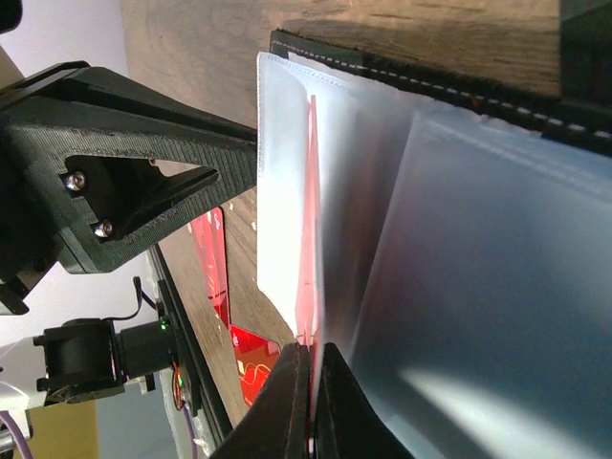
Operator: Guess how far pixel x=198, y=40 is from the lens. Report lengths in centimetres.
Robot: 21.1 cm.
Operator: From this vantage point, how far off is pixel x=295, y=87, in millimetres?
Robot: 105 mm.
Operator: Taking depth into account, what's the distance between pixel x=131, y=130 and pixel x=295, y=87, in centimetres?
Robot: 5.7 cm.
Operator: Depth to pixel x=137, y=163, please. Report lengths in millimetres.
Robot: 159 mm.
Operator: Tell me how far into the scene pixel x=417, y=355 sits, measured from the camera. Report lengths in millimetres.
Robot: 79 mm.
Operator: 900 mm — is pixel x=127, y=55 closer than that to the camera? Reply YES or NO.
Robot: YES.
